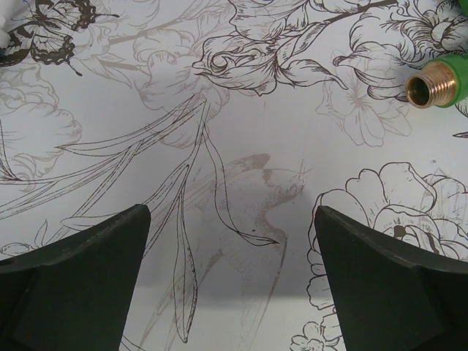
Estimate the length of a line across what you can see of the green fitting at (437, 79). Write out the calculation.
Physical span ≈ 2.5 cm
Edges: (437, 57), (437, 105)
Span in pixels = 105 − 57 = 48 px
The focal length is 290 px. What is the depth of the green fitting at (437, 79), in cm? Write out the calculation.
Depth = focal length × physical span / span in pixels = 290 × 2.5 / 48 = 15.1 cm
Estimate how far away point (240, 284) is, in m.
0.155
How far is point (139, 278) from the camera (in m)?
0.157
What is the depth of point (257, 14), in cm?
18.1
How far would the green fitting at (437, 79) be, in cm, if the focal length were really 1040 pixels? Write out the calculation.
Depth = focal length × physical span / span in pixels = 1040 × 2.5 / 48 = 54.2 cm
